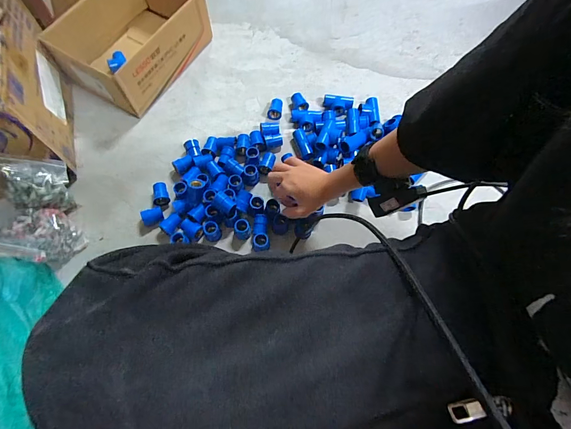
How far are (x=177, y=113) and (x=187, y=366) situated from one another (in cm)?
67.7

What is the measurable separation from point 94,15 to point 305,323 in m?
0.850

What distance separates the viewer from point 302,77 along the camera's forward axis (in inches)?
30.19

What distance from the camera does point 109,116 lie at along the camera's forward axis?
2.307ft

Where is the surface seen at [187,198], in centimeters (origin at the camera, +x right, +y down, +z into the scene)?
(-19.0, -3.1, 60.4)

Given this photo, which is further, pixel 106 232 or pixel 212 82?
pixel 212 82

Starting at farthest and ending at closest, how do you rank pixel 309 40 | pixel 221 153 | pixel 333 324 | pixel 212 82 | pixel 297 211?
pixel 309 40 → pixel 212 82 → pixel 221 153 → pixel 297 211 → pixel 333 324

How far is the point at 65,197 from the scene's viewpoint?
0.584 metres

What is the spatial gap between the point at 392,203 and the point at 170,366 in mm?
367

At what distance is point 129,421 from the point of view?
5.08 inches

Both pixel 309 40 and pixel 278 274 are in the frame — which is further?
pixel 309 40

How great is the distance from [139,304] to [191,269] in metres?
0.033

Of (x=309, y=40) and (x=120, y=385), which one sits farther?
(x=309, y=40)

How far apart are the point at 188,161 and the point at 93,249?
240 millimetres

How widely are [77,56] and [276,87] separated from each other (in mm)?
462

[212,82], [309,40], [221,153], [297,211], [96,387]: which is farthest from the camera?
[309,40]

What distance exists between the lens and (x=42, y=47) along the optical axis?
23.67 inches

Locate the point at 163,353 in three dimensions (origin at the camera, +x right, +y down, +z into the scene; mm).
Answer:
(-53, 60, 137)

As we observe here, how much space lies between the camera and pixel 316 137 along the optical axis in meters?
0.669

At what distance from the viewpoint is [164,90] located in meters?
0.723

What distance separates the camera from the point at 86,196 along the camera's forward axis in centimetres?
61.1

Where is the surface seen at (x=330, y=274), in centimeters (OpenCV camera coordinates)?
(2.7, 3.7, 20.6)

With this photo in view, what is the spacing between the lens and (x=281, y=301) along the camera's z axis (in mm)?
173
